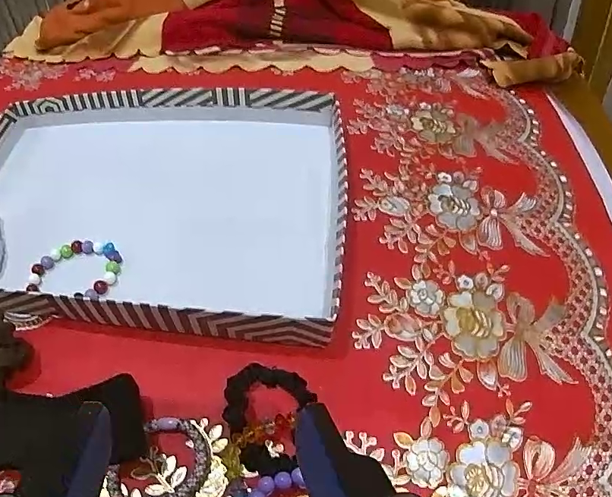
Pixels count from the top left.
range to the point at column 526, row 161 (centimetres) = 42.3
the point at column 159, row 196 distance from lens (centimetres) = 36.5
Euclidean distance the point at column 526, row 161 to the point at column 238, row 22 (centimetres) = 35.7
